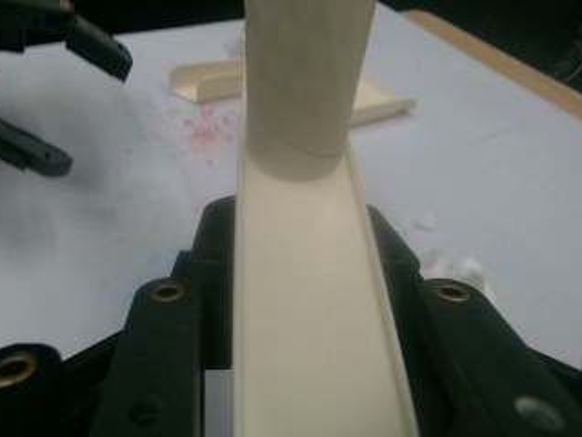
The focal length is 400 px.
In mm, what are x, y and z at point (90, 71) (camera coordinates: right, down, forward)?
(-175, -128, 329)

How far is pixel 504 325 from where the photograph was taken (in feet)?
0.221

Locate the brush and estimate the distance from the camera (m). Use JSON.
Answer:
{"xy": [308, 301], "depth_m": 0.076}

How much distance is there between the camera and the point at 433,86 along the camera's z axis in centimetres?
39.7

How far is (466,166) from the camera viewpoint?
315 millimetres

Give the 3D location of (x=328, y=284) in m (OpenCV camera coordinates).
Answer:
(0.007, 0.013, 0.078)

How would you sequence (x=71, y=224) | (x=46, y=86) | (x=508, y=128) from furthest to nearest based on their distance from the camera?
(x=508, y=128)
(x=46, y=86)
(x=71, y=224)

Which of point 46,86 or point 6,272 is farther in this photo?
point 46,86

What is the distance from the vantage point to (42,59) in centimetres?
33.1

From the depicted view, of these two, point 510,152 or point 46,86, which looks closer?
point 46,86

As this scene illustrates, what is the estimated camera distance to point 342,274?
80 mm

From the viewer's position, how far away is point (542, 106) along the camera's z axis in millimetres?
400

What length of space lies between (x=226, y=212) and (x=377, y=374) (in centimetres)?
5.3

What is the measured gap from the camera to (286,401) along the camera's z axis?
64 millimetres

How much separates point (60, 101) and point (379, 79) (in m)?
0.286

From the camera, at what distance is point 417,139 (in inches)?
13.03

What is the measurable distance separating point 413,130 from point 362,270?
0.284 meters

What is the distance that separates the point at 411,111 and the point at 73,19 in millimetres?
271
